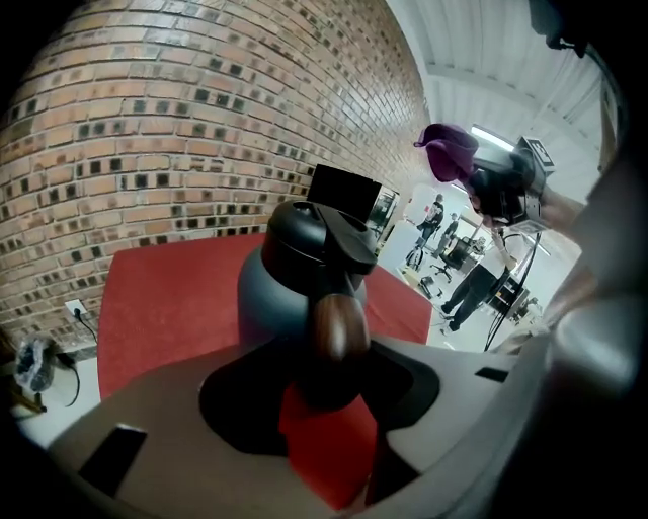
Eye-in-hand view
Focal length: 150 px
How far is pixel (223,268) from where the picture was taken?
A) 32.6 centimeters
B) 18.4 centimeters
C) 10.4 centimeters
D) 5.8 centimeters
A
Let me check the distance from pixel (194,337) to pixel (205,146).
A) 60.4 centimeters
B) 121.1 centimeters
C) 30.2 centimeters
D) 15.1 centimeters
A
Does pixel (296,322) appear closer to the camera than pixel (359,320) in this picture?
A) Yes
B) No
B
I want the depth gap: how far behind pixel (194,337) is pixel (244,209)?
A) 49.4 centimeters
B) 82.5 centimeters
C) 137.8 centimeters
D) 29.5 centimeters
A
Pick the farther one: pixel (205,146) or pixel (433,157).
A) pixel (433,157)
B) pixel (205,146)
B
